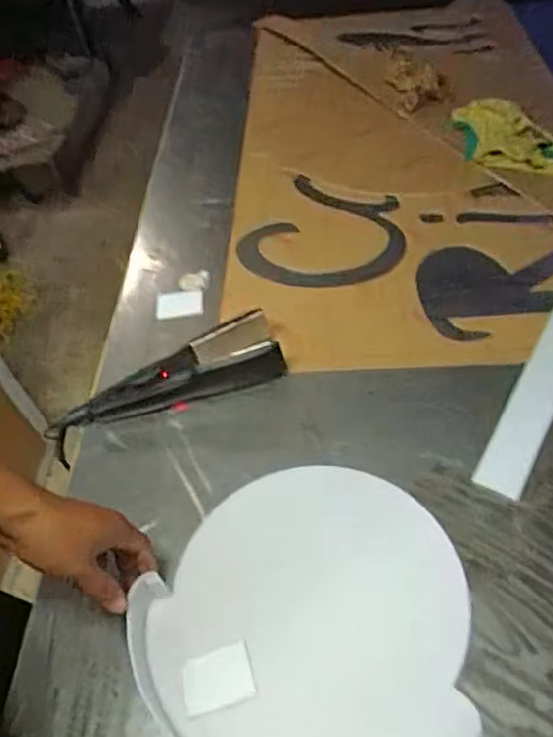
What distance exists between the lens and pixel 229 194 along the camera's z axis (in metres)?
1.07

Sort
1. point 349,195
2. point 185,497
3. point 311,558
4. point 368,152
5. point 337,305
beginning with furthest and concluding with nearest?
point 368,152, point 349,195, point 337,305, point 185,497, point 311,558

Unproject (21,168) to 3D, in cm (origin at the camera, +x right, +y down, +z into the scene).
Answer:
(-111.8, -87.5, 263.9)

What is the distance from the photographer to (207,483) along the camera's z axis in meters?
0.66

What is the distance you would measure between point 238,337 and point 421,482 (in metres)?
0.30

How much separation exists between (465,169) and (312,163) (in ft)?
1.04

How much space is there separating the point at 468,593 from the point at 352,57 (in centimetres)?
124.8

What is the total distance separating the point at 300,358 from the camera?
777mm

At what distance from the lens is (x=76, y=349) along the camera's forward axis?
2.02m

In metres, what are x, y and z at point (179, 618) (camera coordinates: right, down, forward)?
(-0.093, 0.242, 0.562)

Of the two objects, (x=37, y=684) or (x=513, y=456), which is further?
(x=513, y=456)

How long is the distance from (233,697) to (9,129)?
2541 mm

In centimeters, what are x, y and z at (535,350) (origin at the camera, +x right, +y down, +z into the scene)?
(33.1, -2.3, 74.0)

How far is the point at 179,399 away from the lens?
29.19 inches

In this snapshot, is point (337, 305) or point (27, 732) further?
point (337, 305)

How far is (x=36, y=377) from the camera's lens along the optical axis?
1.97 meters

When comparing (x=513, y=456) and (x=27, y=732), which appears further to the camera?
(x=513, y=456)

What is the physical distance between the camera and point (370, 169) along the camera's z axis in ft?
3.95

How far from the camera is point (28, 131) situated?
8.348 feet

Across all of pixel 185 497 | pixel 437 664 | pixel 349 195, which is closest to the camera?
pixel 437 664

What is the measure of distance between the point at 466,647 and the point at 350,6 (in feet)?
5.07

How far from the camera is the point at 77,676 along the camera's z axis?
0.54 m

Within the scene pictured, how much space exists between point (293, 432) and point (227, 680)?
28.0cm
